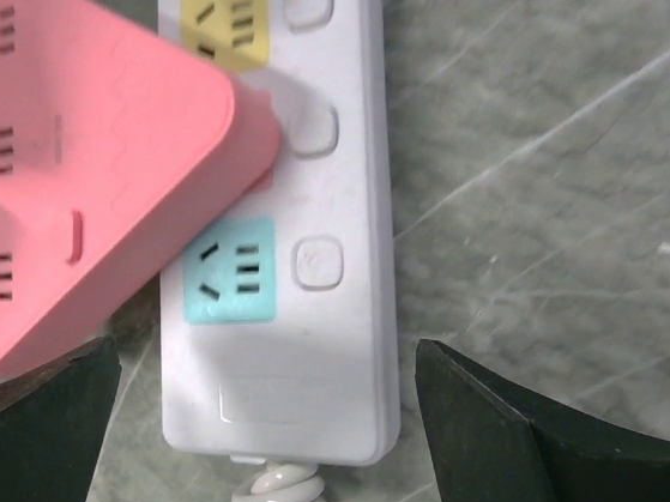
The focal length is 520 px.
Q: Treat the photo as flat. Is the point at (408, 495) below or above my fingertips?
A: In the photo, the point at (408, 495) is below the fingertips.
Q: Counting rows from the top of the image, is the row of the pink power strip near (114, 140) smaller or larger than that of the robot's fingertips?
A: The row number is smaller for the pink power strip near (114, 140).
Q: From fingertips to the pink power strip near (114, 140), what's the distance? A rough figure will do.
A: Close to 8 centimeters.
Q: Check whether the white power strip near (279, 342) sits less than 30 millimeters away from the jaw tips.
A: yes
